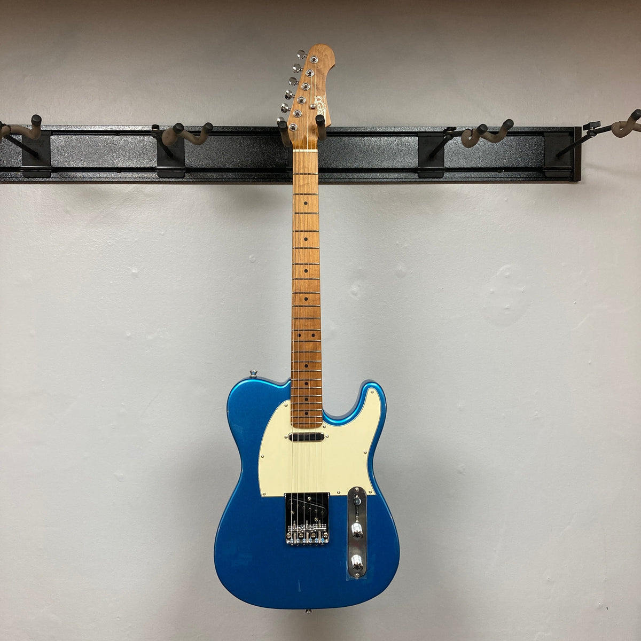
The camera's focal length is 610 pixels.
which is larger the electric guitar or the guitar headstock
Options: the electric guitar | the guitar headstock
the electric guitar
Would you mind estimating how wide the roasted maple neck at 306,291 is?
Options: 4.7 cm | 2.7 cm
4.7 cm
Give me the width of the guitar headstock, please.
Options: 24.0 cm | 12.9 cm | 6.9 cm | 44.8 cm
6.9 cm
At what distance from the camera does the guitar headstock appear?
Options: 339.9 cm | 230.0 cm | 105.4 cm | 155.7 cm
105.4 cm
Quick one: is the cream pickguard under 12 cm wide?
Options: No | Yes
No
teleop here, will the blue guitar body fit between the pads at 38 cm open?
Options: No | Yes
Yes
